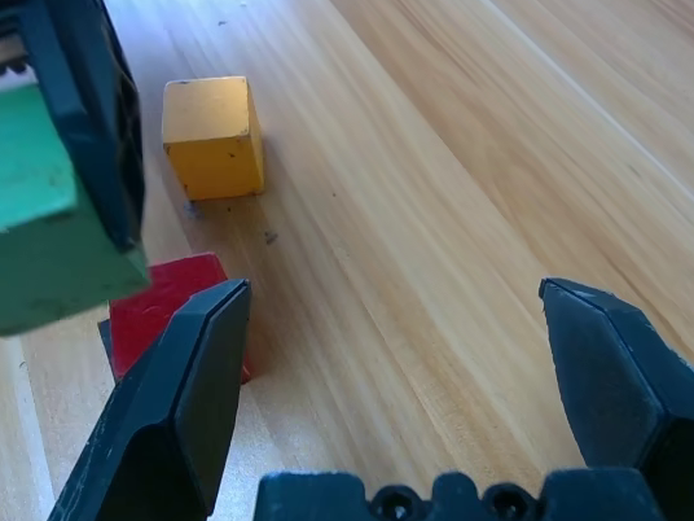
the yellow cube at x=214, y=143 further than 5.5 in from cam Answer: yes
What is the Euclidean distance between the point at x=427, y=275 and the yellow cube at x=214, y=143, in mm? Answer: 112 mm
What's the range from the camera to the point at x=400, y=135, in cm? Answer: 27.6 cm
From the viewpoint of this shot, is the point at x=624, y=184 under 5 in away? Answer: no
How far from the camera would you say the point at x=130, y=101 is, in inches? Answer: 5.0 in
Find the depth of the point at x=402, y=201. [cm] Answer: 25.4 cm
